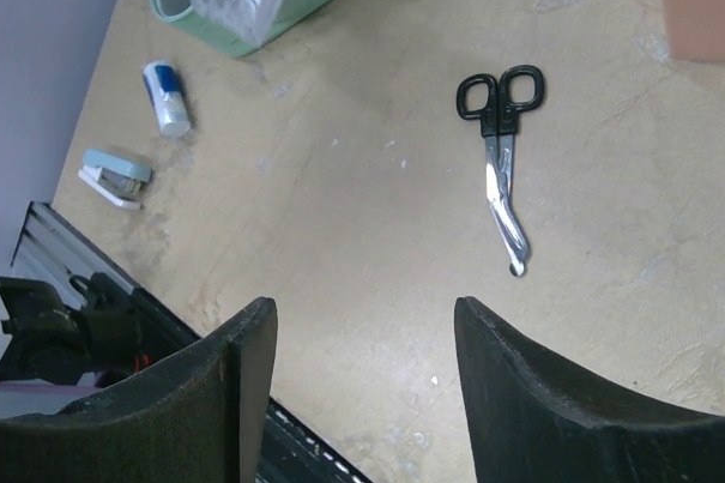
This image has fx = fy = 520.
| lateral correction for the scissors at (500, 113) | right |
